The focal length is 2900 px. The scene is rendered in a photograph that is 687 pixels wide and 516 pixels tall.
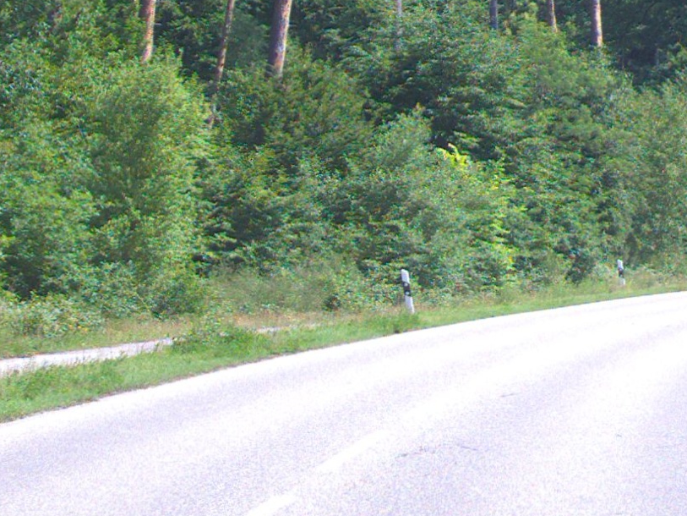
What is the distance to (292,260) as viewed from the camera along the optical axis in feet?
253

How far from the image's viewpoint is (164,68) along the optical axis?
202 ft

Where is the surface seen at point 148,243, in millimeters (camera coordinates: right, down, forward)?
(-4133, -315, 61695)

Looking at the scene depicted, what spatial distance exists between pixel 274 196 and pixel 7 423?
53518 millimetres

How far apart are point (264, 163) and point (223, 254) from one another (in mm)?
6238

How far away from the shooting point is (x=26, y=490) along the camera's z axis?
16869mm

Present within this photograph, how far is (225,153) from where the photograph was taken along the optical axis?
232ft

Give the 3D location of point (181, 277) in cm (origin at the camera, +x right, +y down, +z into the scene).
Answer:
(-344, 42, 6182)

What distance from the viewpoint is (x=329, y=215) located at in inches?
3012

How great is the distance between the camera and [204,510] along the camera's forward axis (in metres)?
15.9

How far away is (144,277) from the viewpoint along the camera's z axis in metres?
59.2

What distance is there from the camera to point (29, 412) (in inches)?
933

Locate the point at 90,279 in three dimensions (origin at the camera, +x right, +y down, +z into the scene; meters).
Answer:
(-5.04, 0.43, 58.06)

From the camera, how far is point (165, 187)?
61151mm

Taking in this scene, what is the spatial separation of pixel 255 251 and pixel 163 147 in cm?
1466
